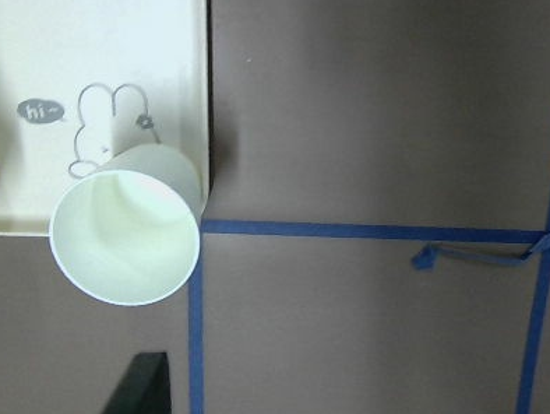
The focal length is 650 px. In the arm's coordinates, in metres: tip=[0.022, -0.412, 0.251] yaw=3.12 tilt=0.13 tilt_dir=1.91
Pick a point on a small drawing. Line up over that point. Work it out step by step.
Small drawing: pixel (38, 111)
Spot straight below the gripper: (325, 126)
Offset right in the image ≈ -0.177 m
Offset up in the image ≈ 0.016 m
Image right, in the arm's axes = (cos(yaw), sin(yaw)) = (cos(3.12), sin(3.12)) = (-1.000, 0.022)
Image up, in the arm's axes = (-sin(yaw), cos(yaw)) = (-0.022, -1.000)
Move = offset right * image right + offset up * image up = -0.177 * (-1.000, 0.022) + 0.016 * (-0.022, -1.000) = (0.177, -0.020) m
Target = tip + move = (0.022, -0.412) + (0.177, -0.020) = (0.199, -0.432) m
Distance to move = sqrt(0.177^2 + (-0.020)^2) = 0.178 m
Already lined up (within 0.02 m)? 0.178 >= 0.02, so no
